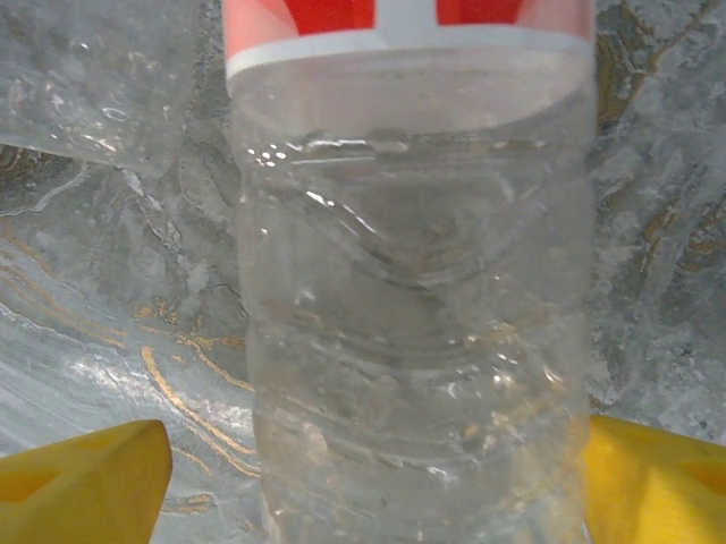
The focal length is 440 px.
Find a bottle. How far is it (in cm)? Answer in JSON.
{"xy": [391, 314], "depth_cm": 12.3}
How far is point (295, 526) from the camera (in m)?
0.13
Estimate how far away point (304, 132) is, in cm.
11.0
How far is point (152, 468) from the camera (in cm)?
8.7
